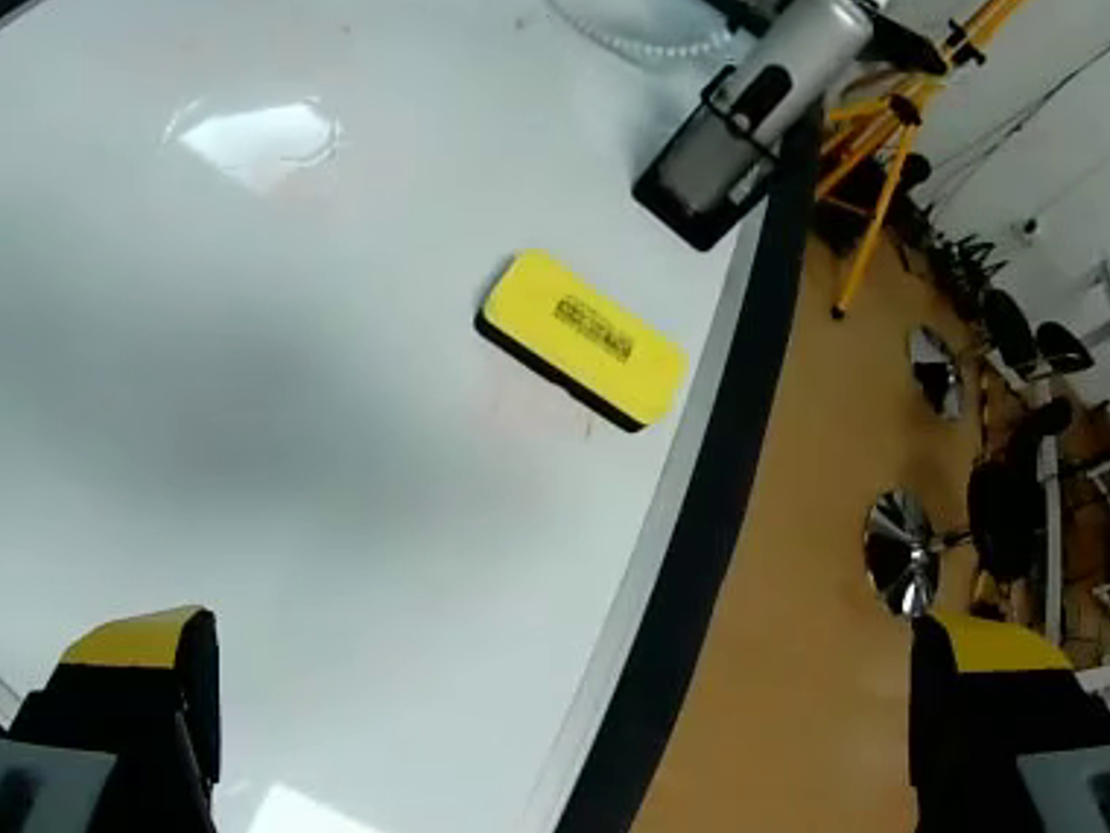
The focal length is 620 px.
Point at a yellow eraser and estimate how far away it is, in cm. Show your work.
Pixel: (565, 328)
Opposite edges: (497, 282), (669, 402)
Apparent size = √((669 − 497)² + (402 − 282)²) = 210 px
Physical size ≈ 11.0 cm
Depth = focal length × physical size ÷ apparent size = 620 × 11.0 ÷ 210 = 32.5 cm
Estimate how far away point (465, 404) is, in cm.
29.9
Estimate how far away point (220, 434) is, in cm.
24.0
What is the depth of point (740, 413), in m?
0.377
